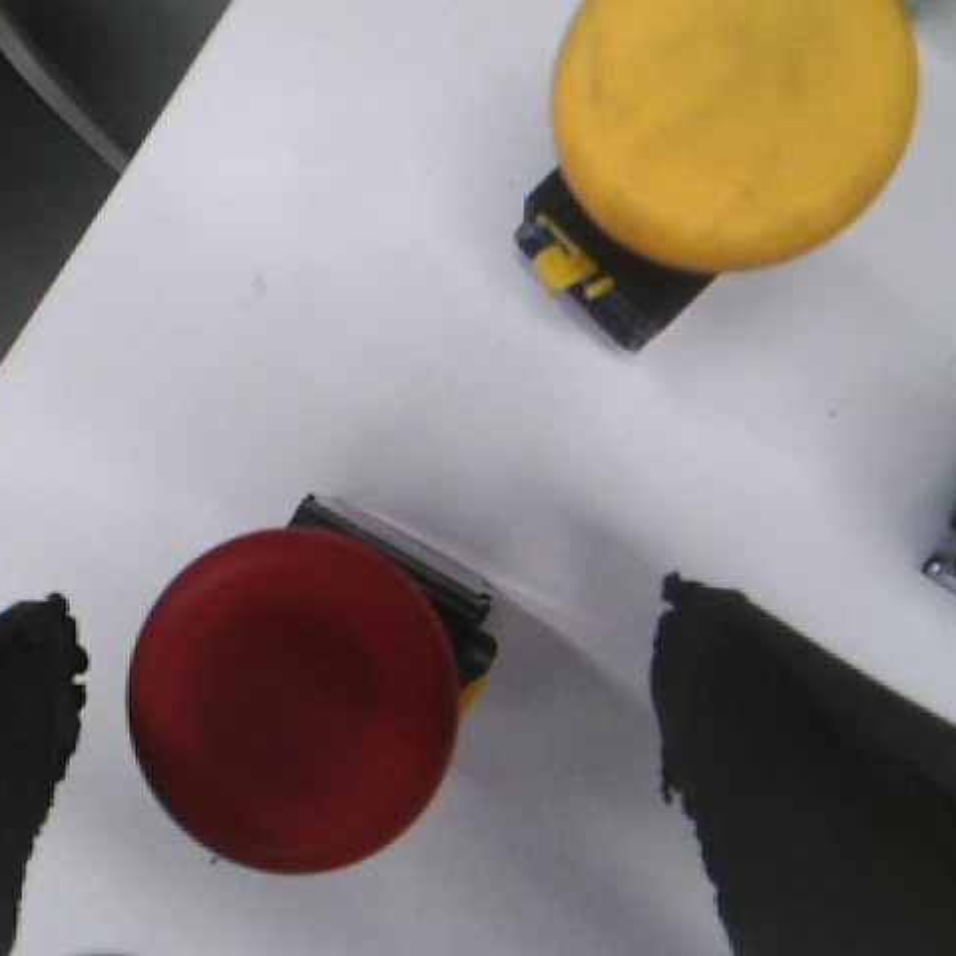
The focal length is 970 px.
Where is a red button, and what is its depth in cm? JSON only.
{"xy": [293, 692], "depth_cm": 11.0}
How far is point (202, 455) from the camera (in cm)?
19.0
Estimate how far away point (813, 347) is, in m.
0.175
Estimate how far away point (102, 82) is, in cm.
99.6
